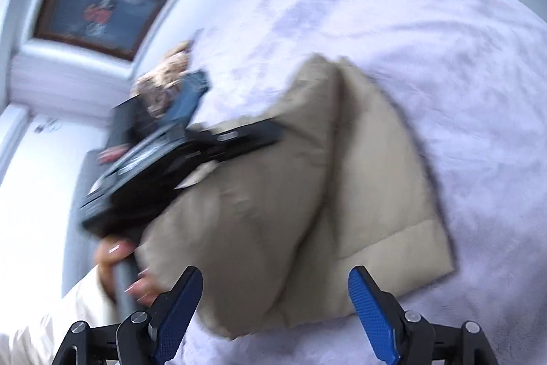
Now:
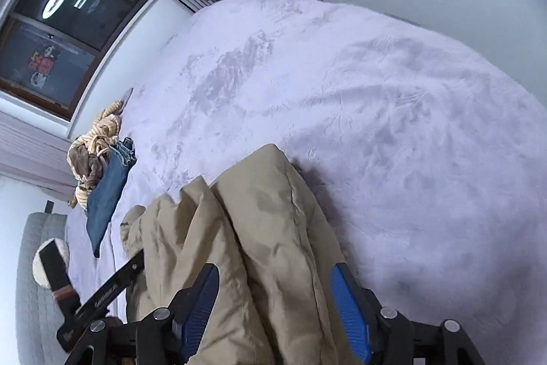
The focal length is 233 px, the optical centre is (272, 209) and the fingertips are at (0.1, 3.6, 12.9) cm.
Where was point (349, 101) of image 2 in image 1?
[431, 30]
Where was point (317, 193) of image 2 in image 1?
[409, 97]
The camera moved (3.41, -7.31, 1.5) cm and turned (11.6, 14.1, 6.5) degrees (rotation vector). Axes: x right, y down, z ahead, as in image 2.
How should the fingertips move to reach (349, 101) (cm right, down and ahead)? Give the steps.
Match in image 1: (431, 30)
Lens distortion: too large to triangulate
Depth ≈ 23.7 cm
Right of the camera ≈ 8.8 cm
Down from the camera ≈ -12.4 cm
Offset = (right, down, depth) − fingertips = (8.8, -12.4, 23.7) − (0.1, 3.6, 12.9) = (8.7, -16.0, 10.8) cm
Between the fingers? no
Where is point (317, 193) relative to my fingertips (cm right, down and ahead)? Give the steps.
Match in image 1: (409, 97)
Lens distortion: too large to triangulate
Depth ≈ 23.5 cm
Right of the camera = (x − centre x) × depth ÷ focal length = (317 − 272) × 23.5 ÷ 233 = 4.5 cm
Down from the camera = (y − centre y) × depth ÷ focal length = (193 − 209) × 23.5 ÷ 233 = -1.6 cm
Offset = (right, down, depth) − fingertips = (4.5, -1.6, 23.5) − (0.1, 3.6, 12.9) = (4.4, -5.2, 10.6) cm
Between the fingers? no
